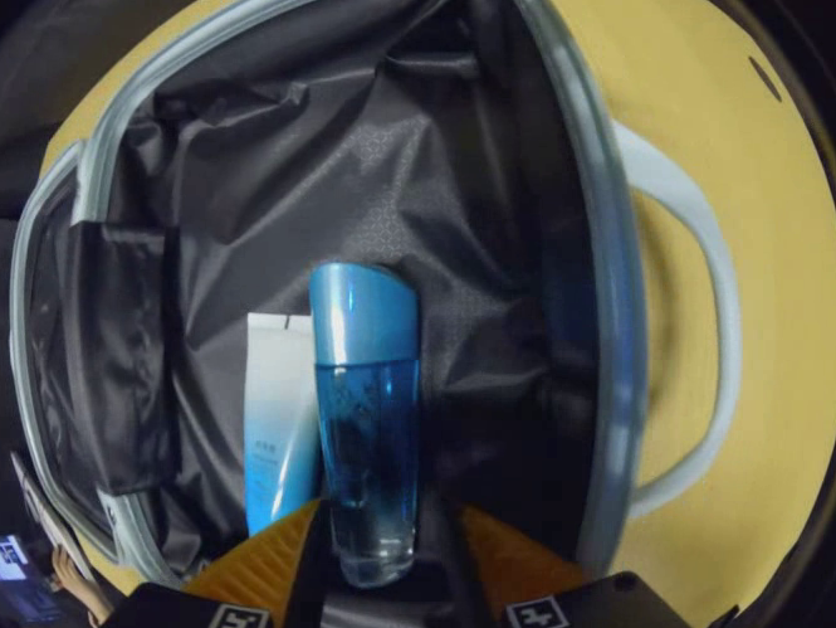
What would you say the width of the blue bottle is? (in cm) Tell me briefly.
For the blue bottle, the width is 3.3 cm.

